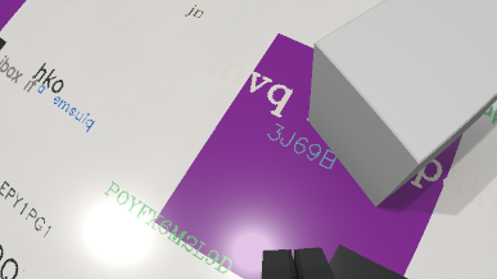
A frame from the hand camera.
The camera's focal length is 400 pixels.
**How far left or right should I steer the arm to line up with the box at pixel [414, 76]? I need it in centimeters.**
Right: 5.6 centimeters.

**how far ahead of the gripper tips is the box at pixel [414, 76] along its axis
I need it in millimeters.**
~43 millimeters.

